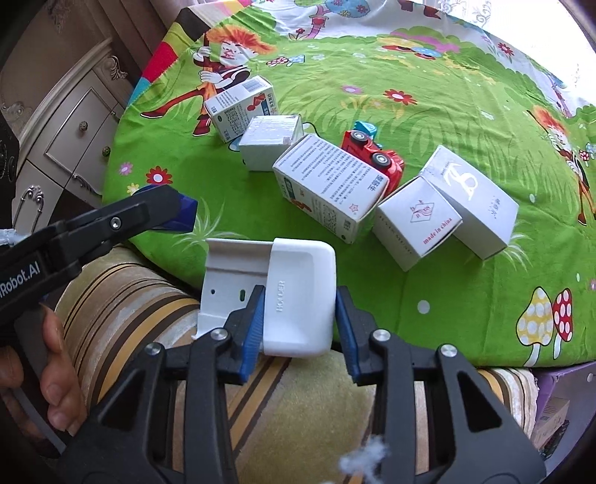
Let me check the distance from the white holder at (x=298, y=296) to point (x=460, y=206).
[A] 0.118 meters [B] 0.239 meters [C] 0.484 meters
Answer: A
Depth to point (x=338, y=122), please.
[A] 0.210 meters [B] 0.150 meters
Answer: A
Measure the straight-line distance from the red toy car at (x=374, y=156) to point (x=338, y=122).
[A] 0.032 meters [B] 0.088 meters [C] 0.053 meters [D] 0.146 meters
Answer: B
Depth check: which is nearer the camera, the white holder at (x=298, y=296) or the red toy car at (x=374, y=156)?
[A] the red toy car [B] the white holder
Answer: B
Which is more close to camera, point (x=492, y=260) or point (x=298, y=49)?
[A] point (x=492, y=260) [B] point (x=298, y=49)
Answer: A
